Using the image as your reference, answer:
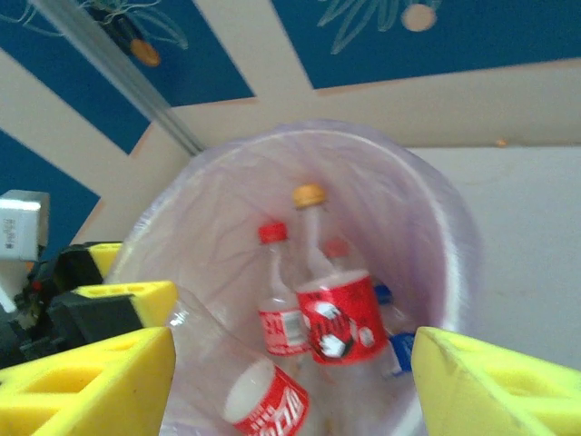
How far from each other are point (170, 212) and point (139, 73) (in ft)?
1.83

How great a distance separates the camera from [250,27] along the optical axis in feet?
1.77

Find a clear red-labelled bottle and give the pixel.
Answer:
[263,404]

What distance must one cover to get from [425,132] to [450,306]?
48.5cm

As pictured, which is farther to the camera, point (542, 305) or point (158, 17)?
point (158, 17)

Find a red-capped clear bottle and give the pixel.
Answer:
[277, 304]

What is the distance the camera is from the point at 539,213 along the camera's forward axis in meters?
0.46

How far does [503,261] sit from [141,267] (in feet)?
1.38

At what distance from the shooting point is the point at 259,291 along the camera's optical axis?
386 millimetres

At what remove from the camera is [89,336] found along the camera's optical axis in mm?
219

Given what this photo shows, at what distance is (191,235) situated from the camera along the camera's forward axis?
0.33 meters

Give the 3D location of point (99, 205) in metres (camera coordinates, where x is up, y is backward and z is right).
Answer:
(0.025, -0.734, -0.392)

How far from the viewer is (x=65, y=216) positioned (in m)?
0.68

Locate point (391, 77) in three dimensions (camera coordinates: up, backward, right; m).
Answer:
(0.207, -0.523, 0.152)

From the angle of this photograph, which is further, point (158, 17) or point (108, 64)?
point (108, 64)

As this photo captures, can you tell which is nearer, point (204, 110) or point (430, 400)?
point (430, 400)

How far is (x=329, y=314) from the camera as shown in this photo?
0.29m

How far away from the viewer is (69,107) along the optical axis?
0.67 m

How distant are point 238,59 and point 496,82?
1.298 feet
